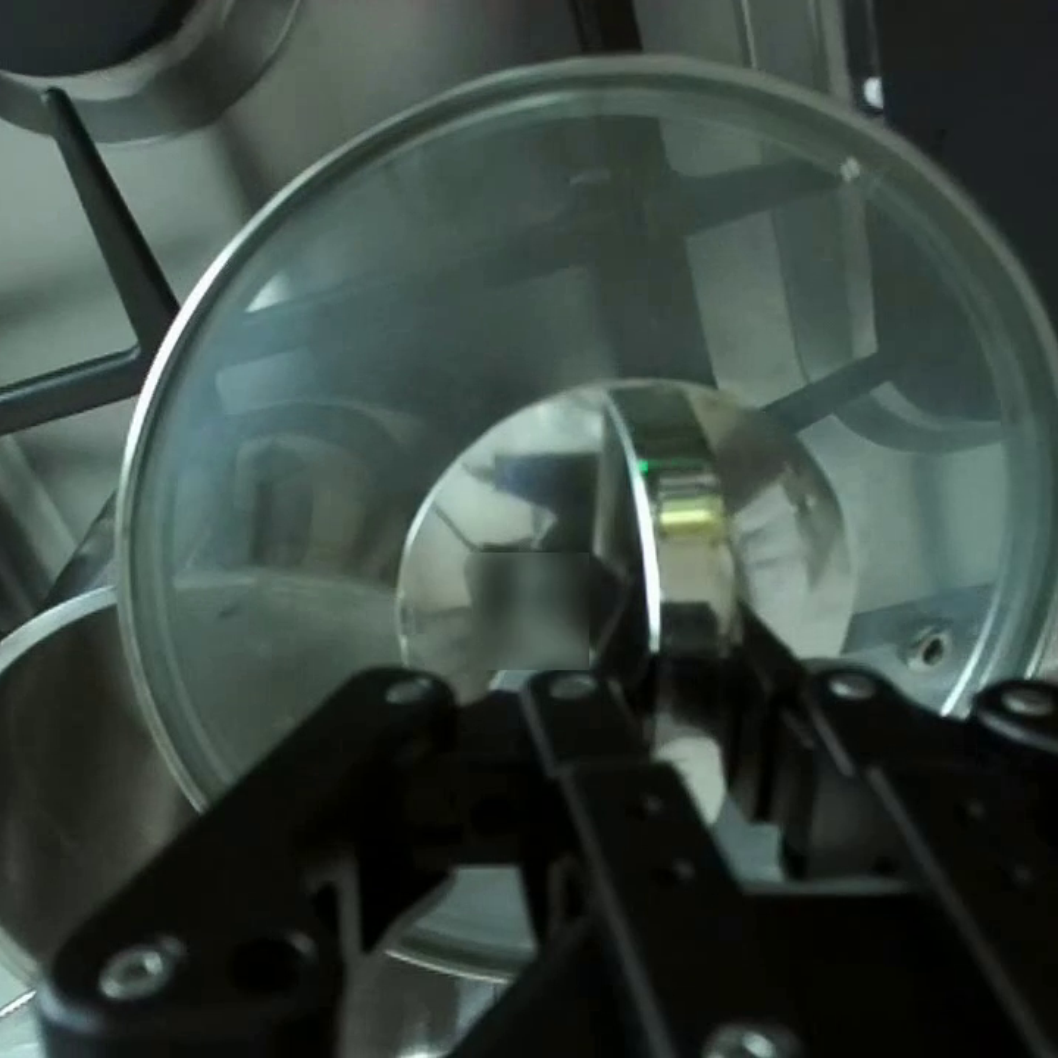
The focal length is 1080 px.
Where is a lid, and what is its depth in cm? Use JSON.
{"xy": [626, 218], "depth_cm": 18.5}
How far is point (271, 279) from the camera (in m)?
0.184
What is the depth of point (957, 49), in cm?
30.1
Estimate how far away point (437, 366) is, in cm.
19.2
